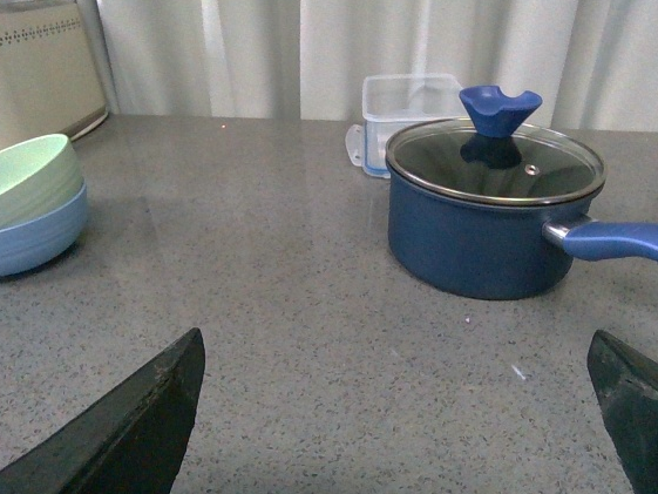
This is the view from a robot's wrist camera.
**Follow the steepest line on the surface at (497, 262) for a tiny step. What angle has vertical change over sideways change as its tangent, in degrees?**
84

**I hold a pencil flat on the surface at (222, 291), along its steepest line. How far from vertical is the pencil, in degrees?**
90

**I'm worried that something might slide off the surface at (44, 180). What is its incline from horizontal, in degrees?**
90

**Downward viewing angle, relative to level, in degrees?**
32

